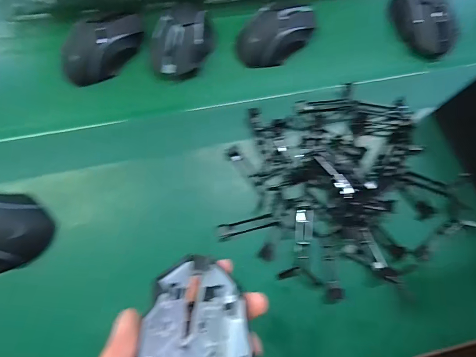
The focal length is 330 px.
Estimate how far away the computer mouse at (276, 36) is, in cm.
41.9
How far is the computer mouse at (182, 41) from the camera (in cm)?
40.9
